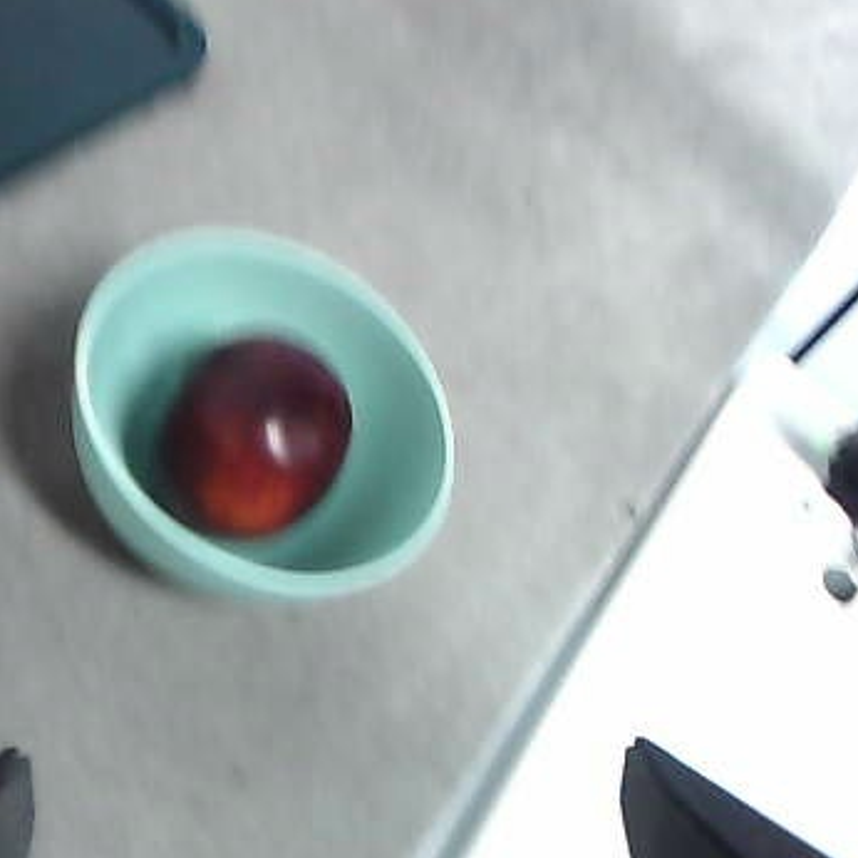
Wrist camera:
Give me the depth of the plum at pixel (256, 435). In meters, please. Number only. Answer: 0.333
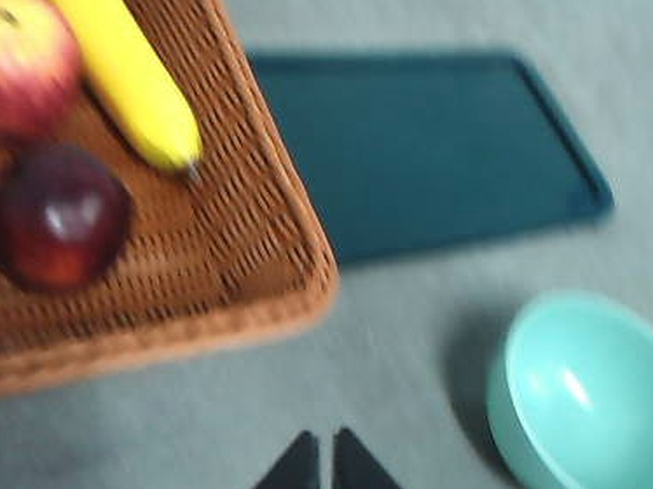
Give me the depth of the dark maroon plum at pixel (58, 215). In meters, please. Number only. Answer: 0.327
